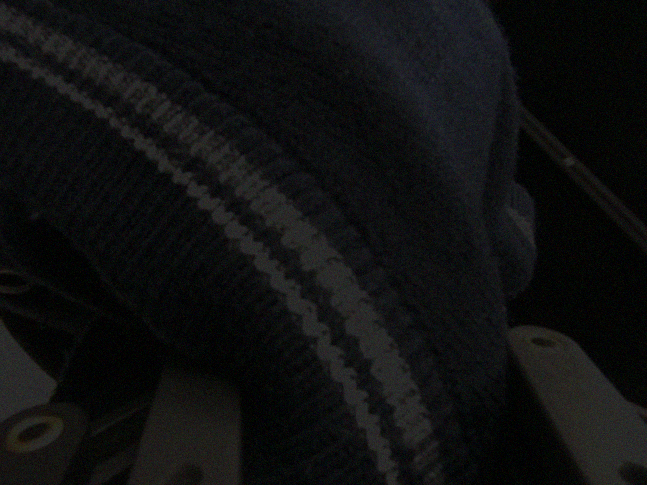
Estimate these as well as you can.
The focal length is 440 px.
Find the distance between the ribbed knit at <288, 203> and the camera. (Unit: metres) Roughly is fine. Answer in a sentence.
The distance between the lens and the ribbed knit at <288, 203> is 0.06 m.
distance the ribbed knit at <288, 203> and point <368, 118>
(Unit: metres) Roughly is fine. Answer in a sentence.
A straight line from the ribbed knit at <288, 203> to point <368, 118> would be 0.02 m long.
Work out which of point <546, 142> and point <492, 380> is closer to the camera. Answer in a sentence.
Between point <546, 142> and point <492, 380>, the one more in the foreground is point <492, 380>.
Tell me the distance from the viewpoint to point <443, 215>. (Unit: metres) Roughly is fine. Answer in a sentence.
From where the picture was taken, point <443, 215> is about 0.07 m away.
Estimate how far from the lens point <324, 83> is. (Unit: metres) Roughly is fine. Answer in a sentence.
Point <324, 83> lies at roughly 0.06 m from the camera.
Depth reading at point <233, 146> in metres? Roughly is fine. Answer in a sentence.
The distance between the lens and point <233, 146> is 0.06 m.
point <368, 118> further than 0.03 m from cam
yes
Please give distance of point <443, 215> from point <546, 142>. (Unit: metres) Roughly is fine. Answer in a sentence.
The distance of point <443, 215> from point <546, 142> is about 1.38 m.
